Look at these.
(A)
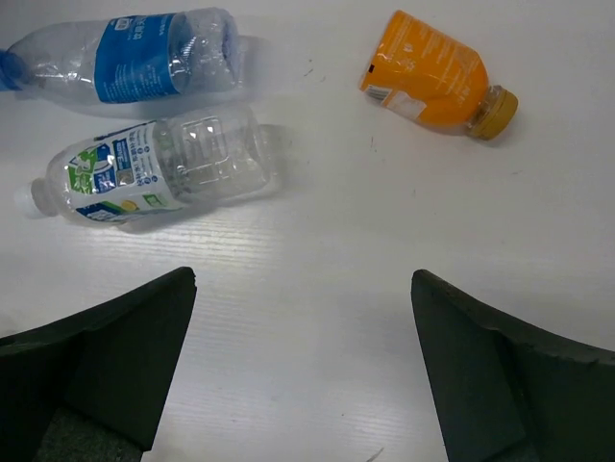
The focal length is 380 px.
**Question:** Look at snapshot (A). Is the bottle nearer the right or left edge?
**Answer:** right

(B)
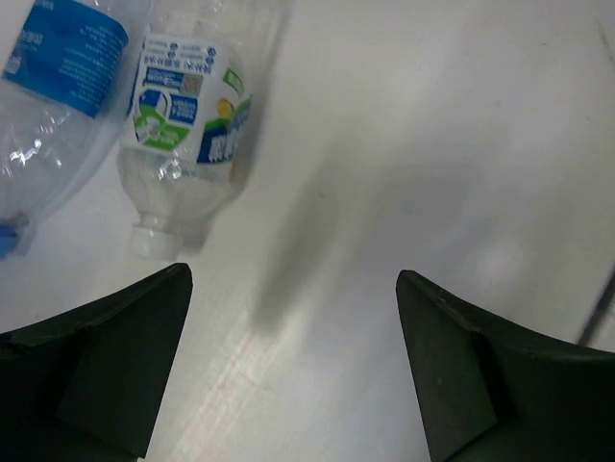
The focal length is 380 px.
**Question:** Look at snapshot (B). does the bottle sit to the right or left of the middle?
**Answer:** left

